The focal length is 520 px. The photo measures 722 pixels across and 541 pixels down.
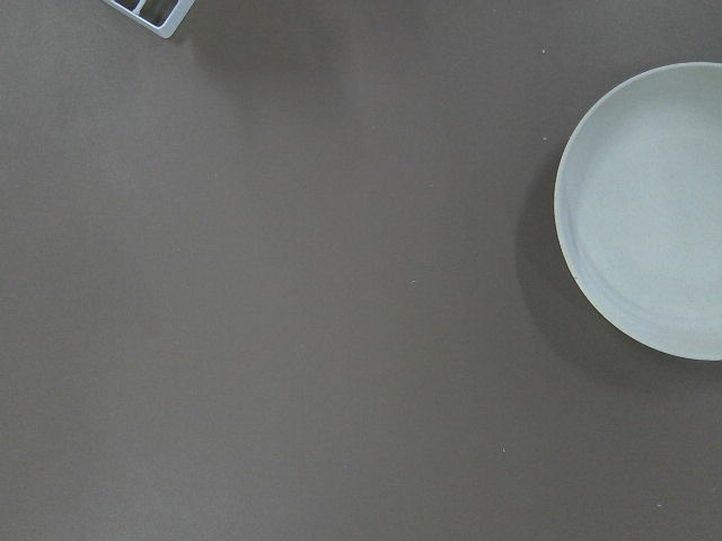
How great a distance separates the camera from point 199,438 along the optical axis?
375mm

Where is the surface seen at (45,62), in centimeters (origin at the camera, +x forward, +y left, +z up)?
(39.9, 24.2, 16.2)

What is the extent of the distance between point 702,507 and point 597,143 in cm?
26.2

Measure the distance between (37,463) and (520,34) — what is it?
1.548 ft

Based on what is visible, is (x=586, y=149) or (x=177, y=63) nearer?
(x=586, y=149)

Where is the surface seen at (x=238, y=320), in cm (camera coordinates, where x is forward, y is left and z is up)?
(37.9, 8.9, -3.4)

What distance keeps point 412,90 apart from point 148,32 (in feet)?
0.674

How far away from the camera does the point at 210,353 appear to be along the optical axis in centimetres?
37.9

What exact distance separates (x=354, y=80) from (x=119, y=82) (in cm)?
17.8

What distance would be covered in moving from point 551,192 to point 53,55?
388mm

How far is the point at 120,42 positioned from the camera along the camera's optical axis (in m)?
0.398

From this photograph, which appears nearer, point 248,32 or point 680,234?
point 680,234

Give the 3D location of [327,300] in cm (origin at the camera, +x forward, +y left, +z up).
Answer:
(37.8, 2.4, -1.9)

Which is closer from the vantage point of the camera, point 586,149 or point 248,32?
point 586,149

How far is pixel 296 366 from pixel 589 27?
32.8 centimetres

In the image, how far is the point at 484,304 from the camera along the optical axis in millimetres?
374

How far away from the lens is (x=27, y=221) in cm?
39.1

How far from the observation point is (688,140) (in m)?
0.374

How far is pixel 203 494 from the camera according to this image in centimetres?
37.2

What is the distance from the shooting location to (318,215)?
0.383 metres

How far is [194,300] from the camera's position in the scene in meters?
0.382
